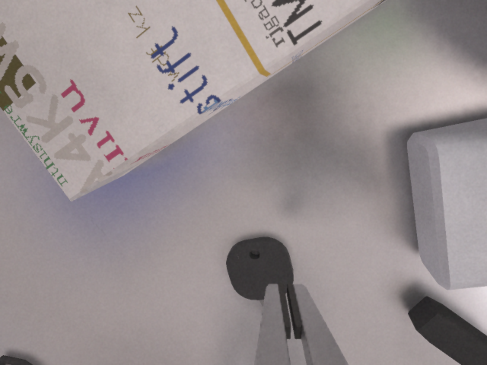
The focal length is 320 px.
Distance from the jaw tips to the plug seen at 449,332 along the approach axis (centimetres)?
1.1 centimetres

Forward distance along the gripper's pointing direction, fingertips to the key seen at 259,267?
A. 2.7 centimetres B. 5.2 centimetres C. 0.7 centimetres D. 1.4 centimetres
A

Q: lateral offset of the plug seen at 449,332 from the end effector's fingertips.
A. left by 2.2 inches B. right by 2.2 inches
B

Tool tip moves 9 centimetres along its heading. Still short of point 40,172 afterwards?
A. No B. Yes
A

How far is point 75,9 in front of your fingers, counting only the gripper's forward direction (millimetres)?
8 millimetres

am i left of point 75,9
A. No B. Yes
A

